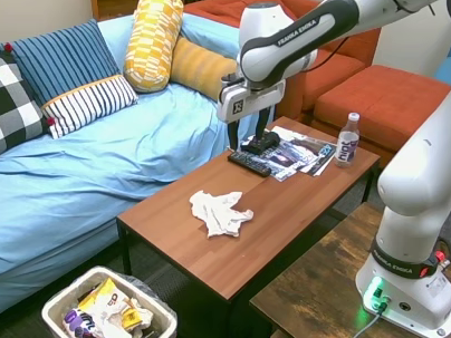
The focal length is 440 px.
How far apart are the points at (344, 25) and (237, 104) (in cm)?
33.7
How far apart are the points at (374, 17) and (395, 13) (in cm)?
3.3
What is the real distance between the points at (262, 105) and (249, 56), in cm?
24.2
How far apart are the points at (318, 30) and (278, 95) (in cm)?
34.8
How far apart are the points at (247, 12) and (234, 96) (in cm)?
17.9
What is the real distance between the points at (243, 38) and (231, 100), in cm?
13.7
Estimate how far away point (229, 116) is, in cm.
101.5
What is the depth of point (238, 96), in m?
1.002
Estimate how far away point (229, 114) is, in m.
1.011
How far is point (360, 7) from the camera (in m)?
0.721
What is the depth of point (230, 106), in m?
1.000
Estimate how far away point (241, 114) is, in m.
1.040
